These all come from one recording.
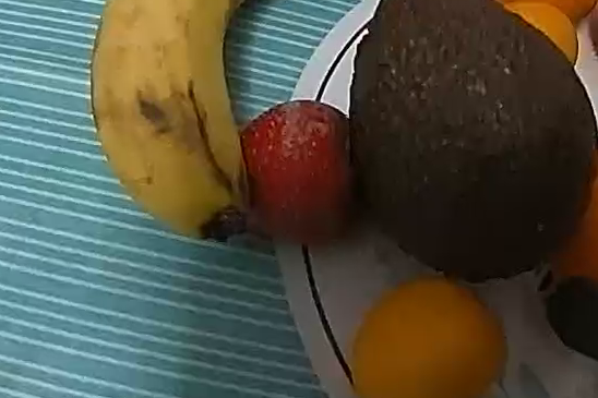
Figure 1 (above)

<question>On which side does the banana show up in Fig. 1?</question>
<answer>left</answer>
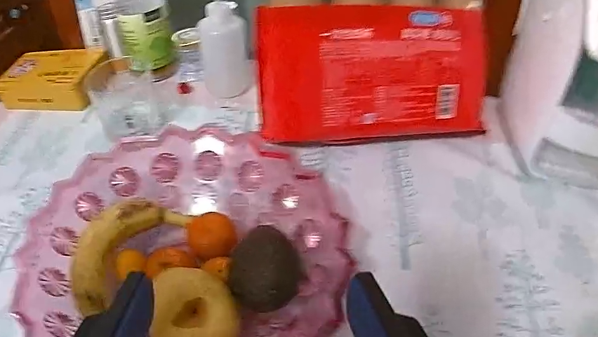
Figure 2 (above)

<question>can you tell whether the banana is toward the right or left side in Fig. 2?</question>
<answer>left</answer>
